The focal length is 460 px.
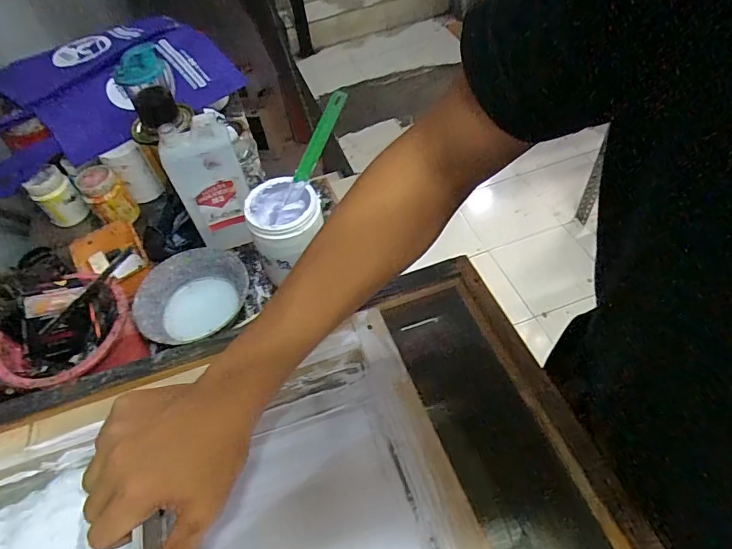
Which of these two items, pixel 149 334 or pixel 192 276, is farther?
pixel 192 276

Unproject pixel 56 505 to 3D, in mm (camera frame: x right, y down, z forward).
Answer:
(-260, 195, 378)

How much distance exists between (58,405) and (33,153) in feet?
1.790

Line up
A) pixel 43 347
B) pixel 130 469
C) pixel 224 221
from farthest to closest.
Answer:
pixel 224 221 → pixel 43 347 → pixel 130 469

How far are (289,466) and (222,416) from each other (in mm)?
113

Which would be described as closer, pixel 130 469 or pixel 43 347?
pixel 130 469

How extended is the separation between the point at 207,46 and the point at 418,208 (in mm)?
766

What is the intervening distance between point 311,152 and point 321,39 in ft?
7.668

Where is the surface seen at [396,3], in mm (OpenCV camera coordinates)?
(164, -1493, 2514)

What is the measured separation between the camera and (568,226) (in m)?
1.697

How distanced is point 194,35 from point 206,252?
0.500 m

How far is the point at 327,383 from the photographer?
43.7 cm

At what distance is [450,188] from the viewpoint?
336mm

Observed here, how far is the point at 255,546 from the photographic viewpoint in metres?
0.359

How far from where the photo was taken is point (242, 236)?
73.3 cm

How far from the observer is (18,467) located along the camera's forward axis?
0.378 meters

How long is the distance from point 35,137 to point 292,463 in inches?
29.19

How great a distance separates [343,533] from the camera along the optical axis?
367 millimetres

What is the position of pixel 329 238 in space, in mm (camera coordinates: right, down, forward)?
(-28, -27, 345)

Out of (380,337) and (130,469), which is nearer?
(130,469)

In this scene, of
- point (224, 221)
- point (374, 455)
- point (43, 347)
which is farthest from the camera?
point (224, 221)

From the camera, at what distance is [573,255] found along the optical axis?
1.650 metres

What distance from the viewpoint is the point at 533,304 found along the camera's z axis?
60.57 inches
